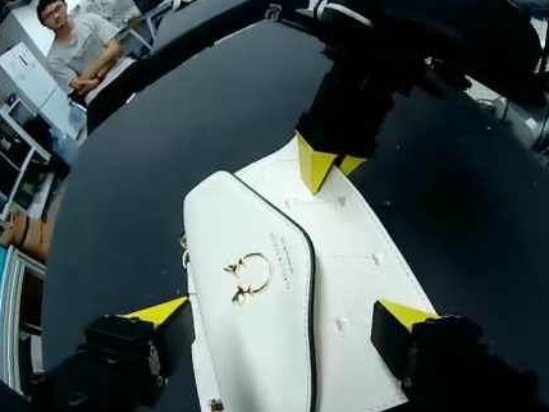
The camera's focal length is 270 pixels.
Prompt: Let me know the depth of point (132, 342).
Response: ~6.5 cm

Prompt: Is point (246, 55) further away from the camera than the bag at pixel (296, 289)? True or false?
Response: true

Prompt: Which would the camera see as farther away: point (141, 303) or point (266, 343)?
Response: point (141, 303)

